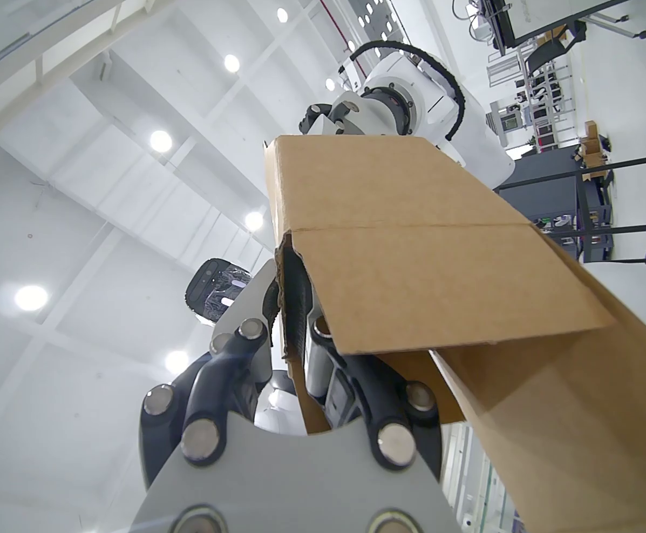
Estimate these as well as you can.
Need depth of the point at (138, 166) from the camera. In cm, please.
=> Somewhere near 279.1 cm.
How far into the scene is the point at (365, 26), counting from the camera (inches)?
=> I'd say 193.0 in.
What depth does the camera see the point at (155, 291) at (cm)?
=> 285.9 cm, roughly.
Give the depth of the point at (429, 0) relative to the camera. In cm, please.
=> Roughly 408.4 cm.
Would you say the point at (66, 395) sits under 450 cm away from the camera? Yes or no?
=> Yes
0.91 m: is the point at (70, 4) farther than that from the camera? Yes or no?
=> Yes
